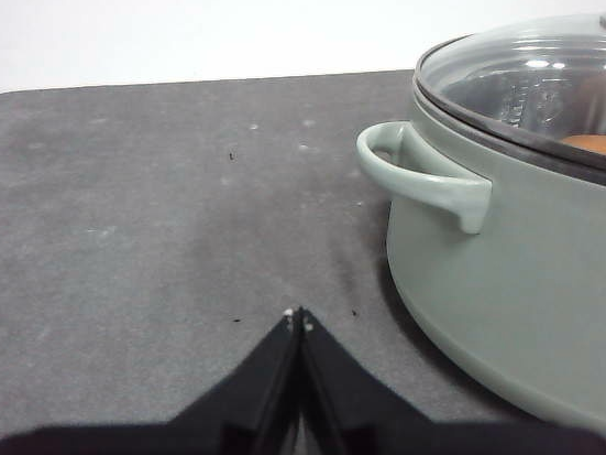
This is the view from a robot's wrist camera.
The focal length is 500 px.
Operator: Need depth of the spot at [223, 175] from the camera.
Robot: 0.474 m
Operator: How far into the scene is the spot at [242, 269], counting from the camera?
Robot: 0.351 m
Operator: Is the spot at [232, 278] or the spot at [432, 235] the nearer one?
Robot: the spot at [432, 235]
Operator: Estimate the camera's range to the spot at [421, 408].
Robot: 0.252 m
